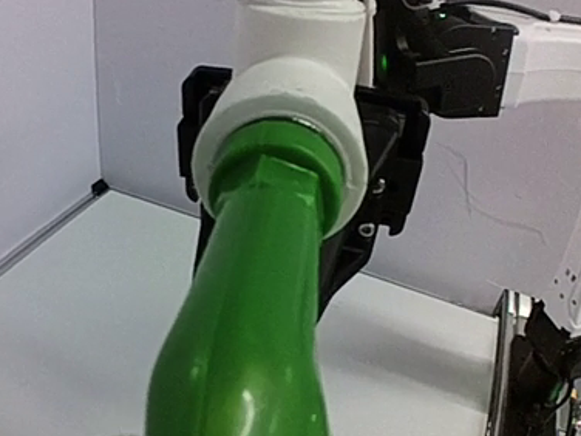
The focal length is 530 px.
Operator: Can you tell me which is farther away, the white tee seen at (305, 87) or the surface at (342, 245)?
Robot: the surface at (342, 245)
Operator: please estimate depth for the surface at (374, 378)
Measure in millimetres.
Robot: 646 mm
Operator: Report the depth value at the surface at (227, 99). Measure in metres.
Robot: 0.110 m
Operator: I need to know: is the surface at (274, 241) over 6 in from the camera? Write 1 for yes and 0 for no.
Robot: 0
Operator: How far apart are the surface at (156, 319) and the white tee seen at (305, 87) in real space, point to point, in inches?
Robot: 24.5 in
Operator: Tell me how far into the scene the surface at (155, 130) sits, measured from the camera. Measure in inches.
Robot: 34.4 in
